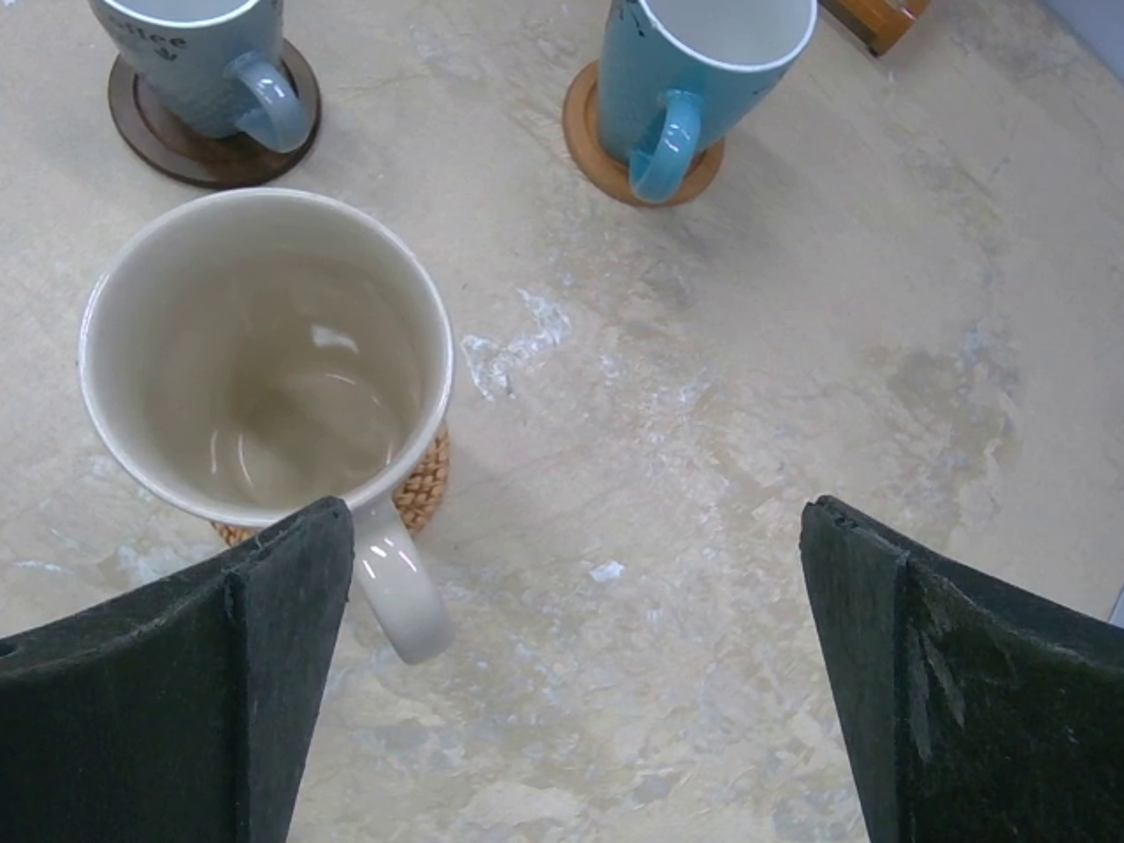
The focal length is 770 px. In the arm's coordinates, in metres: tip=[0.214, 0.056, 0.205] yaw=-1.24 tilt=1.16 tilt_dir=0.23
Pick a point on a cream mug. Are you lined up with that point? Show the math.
Cream mug: pixel (267, 332)
Spot straight below the gripper: (481, 578)
Gap right in the picture ≈ -0.084 m
Gap up in the picture ≈ 0.078 m
Picture right, in the arm's axes = (cos(yaw), sin(yaw)) = (cos(-1.24), sin(-1.24)) = (0.325, -0.946)
Picture up, in the arm's axes = (-sin(yaw), cos(yaw)) = (0.946, 0.325)
Move = gap right × picture right + gap up × picture up = -0.084 × (0.325, -0.946) + 0.078 × (0.946, 0.325) = (0.046, 0.105) m
Goal = tip + move = (0.214, 0.056) + (0.046, 0.105) = (0.260, 0.161) m
Distance to move = √(0.046² + 0.105²) = 0.115 m
Lined up (within 0.02 m)? 0.115 ≥ 0.02, so no
